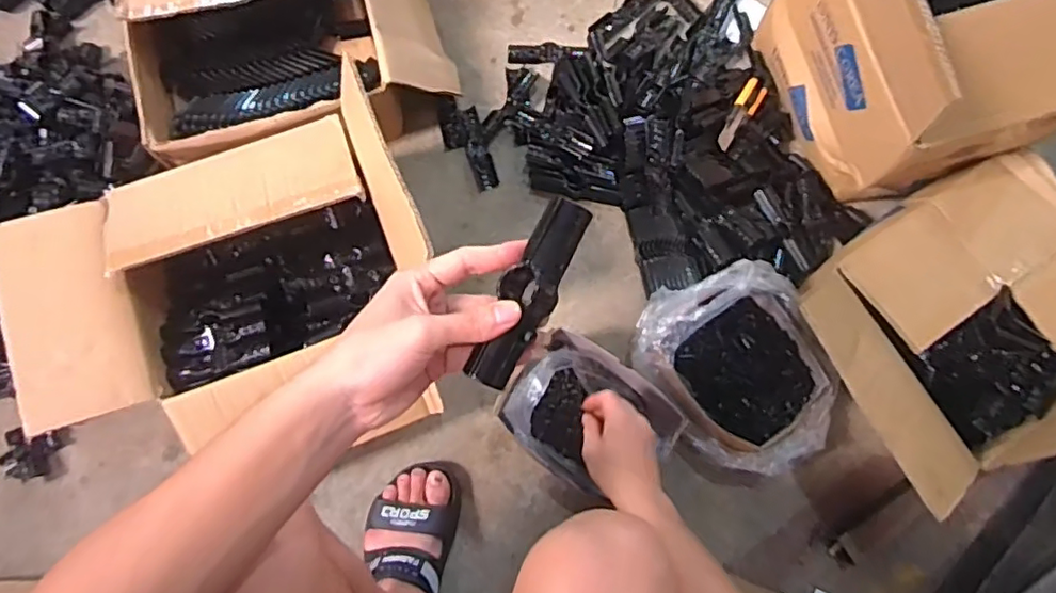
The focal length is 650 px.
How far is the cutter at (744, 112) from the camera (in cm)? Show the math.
Edges: (761, 82), (718, 146)
Real span across the line of sight ≈ 11.1 cm
Apparent span = √((761 − 718)² + (146 − 82)²) = 77 px
Distance from the camera = focal length × real span ÷ apparent span = 650 × 11.1 ÷ 77 = 93.7 cm
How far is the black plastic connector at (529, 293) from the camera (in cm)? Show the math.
Edges: (574, 201), (483, 384)
Real span across the line of sight ≈ 13.2 cm
Apparent span = √((574 − 483)² + (384 − 201)²) = 204 px
Distance from the camera = focal length × real span ÷ apparent span = 650 × 13.2 ÷ 204 = 42.1 cm
